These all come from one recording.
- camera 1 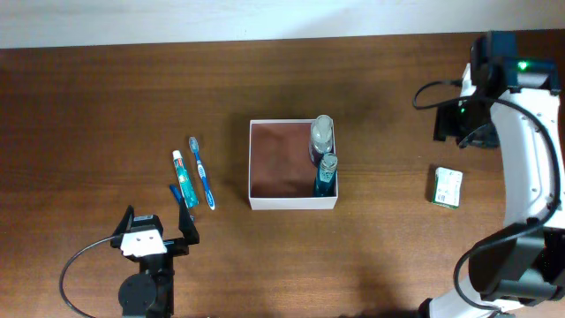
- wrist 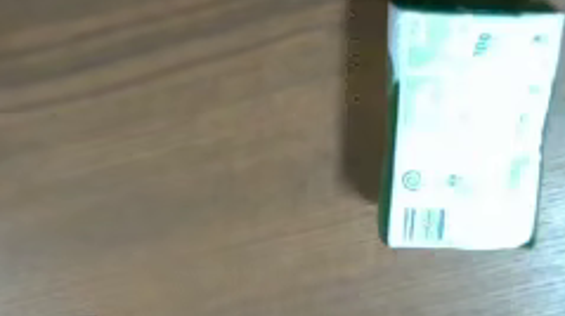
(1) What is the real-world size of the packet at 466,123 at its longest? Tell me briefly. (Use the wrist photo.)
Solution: The real-world length of the packet at 466,123 comes to approximately 9cm.
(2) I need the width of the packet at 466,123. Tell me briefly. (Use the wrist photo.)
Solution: Measured across, the packet at 466,123 comes to 5cm.
